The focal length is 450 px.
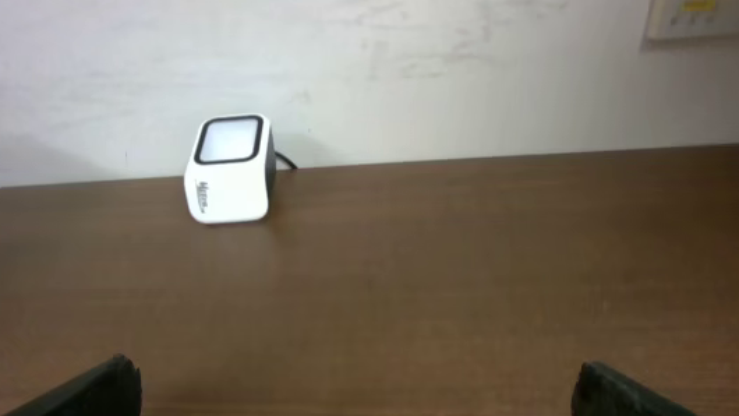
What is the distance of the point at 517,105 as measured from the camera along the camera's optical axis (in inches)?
23.64

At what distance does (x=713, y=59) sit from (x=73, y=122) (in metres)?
0.84

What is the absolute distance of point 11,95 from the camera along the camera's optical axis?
0.59 metres

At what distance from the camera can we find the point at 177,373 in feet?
1.04

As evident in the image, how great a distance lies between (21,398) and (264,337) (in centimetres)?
17.2

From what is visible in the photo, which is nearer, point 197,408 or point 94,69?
point 197,408

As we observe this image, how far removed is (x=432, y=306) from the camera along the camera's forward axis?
0.37 metres

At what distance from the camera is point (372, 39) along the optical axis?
56.0 cm

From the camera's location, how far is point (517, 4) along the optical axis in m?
0.54

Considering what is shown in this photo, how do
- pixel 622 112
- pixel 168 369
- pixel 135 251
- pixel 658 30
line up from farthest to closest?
pixel 622 112
pixel 658 30
pixel 135 251
pixel 168 369

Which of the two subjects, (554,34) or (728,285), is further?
(554,34)

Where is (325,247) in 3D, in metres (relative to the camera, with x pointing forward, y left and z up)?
(0.453, 0.044, -0.040)

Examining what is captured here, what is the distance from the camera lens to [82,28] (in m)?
0.55

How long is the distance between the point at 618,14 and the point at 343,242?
0.43m

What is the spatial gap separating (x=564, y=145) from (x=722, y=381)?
0.39 metres

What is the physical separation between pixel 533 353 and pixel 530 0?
0.42 meters

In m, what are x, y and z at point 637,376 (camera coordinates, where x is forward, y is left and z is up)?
(0.297, -0.175, -0.110)

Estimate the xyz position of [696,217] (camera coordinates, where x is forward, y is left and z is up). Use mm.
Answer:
(465, -330, -9)

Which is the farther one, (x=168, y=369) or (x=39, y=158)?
(x=39, y=158)

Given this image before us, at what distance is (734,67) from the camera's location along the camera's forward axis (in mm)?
580

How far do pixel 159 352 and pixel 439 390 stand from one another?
211 mm

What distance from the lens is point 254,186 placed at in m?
0.49

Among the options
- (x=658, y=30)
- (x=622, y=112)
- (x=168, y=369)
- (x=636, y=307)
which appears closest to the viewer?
(x=168, y=369)
